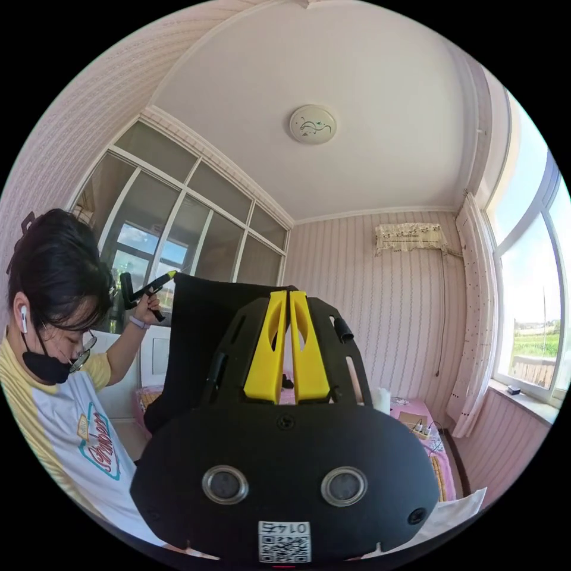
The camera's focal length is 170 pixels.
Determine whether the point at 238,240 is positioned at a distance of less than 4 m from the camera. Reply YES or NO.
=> YES
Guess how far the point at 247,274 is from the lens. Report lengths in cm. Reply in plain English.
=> Looking through the camera, the point at 247,274 is about 242.2 cm away.
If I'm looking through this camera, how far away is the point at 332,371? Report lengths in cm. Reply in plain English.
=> From the viewpoint of this photo, the point at 332,371 is 6.4 cm away.
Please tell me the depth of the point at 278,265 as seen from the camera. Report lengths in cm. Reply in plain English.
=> The point at 278,265 sits 289.0 cm from the camera.
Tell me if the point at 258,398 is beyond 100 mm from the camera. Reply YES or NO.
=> NO
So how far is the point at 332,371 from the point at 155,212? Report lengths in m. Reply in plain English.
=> The straight-line distance between the point at 332,371 and the point at 155,212 is 2.075 m.
